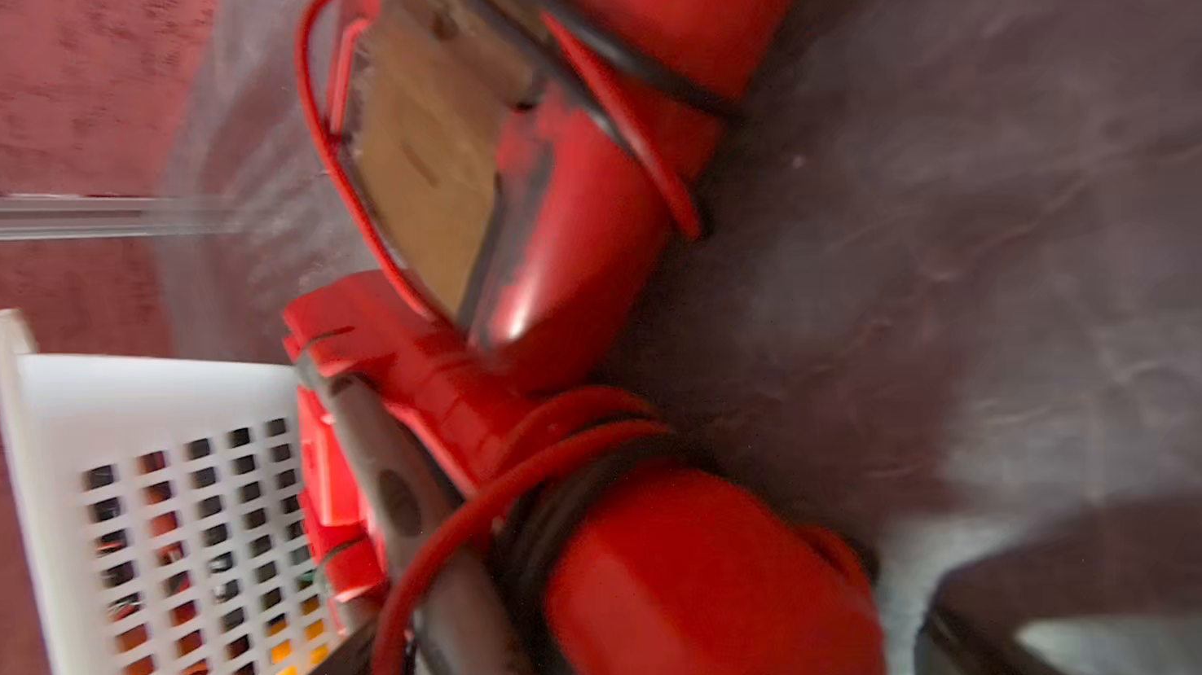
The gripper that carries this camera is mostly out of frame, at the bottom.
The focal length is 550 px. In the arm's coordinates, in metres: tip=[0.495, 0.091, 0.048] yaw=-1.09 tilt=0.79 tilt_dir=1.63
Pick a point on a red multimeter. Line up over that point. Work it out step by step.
Red multimeter: at (693, 559)
Where the gripper would land: (656, 647)
Offset right in the image ≈ 0.012 m
Offset up in the image ≈ 0.024 m
Image right, in the arm's axes = (cos(yaw), sin(yaw)) = (cos(-1.09), sin(-1.09)) = (0.462, -0.887)
Image up, in the arm's axes = (-sin(yaw), cos(yaw)) = (0.887, 0.462)
Move = offset right × image right + offset up × image up = 0.012 × (0.462, -0.887) + 0.024 × (0.887, 0.462) = (0.027, 0.000) m
New position = tip + move = (0.495, 0.091) + (0.027, 0.000) = (0.522, 0.091) m
Distance to move = √(0.027² + 0.000²) = 0.027 m
Lined up already (within 0.02 m)? 0.027 ≥ 0.02, so no
